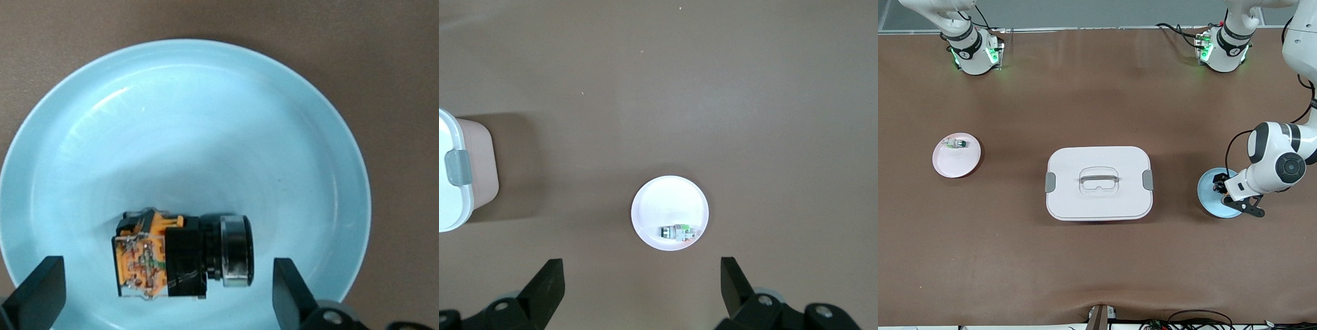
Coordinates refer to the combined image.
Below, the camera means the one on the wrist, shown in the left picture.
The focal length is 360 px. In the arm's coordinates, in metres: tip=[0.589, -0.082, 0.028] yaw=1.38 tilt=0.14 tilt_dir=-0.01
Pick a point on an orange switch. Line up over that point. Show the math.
Orange switch: at (181, 254)
Spot straight below the gripper: (168, 272)
Offset right in the picture: about 0.006 m
Offset up in the picture: about 0.008 m
Picture right, in the arm's axes = (cos(yaw), sin(yaw)) = (cos(1.38), sin(1.38)) = (0.190, 0.982)
Picture up, in the arm's axes = (-sin(yaw), cos(yaw)) = (-0.982, 0.190)
Move = offset right * picture right + offset up * picture up = 0.006 * (0.190, 0.982) + 0.008 * (-0.982, 0.190) = (-0.007, 0.007) m
New position = tip + move = (0.589, -0.082) + (-0.007, 0.007) = (0.582, -0.075) m
Length of the move = sqrt((-0.007)^2 + 0.007^2) = 0.010 m
Already lined up (within 0.02 m)? 0.010 < 0.02, so yes
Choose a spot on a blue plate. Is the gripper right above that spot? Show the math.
Blue plate: at (169, 102)
Spot straight below the gripper: (168, 272)
Offset right in the picture: about 0.001 m
Offset up in the picture: about 0.077 m
Picture right, in the arm's axes = (cos(yaw), sin(yaw)) = (cos(1.38), sin(1.38)) = (0.190, 0.982)
Picture up, in the arm's axes = (-sin(yaw), cos(yaw)) = (-0.982, 0.190)
Move = offset right * picture right + offset up * picture up = 0.001 * (0.190, 0.982) + 0.077 * (-0.982, 0.190) = (-0.075, 0.016) m
New position = tip + move = (0.589, -0.082) + (-0.075, 0.016) = (0.514, -0.066) m
Length of the move = sqrt((-0.075)^2 + 0.016^2) = 0.077 m
Lined up (within 0.02 m)? 0.077 >= 0.02, so no
